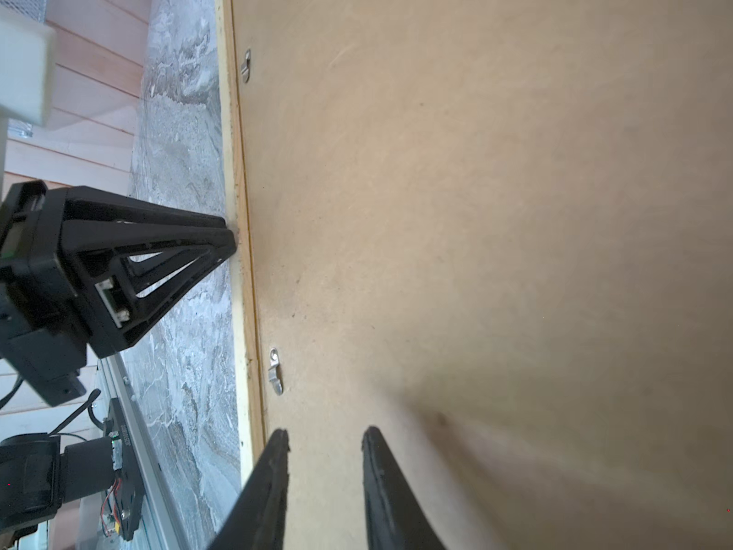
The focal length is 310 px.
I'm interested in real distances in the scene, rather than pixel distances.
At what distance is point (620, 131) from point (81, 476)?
0.546m

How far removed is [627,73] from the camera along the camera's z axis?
0.243 ft

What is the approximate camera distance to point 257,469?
73 millimetres

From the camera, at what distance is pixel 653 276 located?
70mm

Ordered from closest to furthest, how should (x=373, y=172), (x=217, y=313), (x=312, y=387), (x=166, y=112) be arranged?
(x=373, y=172)
(x=312, y=387)
(x=217, y=313)
(x=166, y=112)

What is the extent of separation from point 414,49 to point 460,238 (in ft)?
0.219

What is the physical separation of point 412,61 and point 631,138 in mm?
70

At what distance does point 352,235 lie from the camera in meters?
0.127

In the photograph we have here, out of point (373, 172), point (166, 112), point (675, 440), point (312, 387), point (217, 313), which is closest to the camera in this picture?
point (675, 440)

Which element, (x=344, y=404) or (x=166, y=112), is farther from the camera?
(x=166, y=112)

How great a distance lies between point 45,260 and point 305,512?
15.0 cm

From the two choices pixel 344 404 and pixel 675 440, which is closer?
pixel 675 440

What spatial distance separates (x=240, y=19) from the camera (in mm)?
219

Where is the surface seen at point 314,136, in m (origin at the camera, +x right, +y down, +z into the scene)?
(-0.026, -0.064, 0.147)

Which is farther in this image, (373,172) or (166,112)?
(166,112)

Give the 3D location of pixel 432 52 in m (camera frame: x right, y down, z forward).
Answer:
(0.021, -0.069, 0.105)

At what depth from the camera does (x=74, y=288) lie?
116 mm

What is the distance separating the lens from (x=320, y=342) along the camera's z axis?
0.139 metres

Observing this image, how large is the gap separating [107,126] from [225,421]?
0.619 metres

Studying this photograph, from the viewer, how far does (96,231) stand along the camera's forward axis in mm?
126

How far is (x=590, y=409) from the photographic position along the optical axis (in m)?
0.078

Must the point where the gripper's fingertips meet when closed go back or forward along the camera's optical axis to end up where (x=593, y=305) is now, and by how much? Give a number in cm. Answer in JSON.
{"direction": "back", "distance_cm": 1.8}

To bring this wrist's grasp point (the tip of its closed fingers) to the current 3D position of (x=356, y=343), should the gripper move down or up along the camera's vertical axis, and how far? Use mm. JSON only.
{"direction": "up", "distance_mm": 23}

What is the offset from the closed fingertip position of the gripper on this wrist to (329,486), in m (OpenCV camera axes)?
(-0.002, 0.037, 0.040)

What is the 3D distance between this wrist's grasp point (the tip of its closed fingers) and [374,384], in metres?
0.031

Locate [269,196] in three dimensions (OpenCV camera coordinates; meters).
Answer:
(-0.059, -0.043, 0.176)

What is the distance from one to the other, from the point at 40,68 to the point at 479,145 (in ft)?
0.492
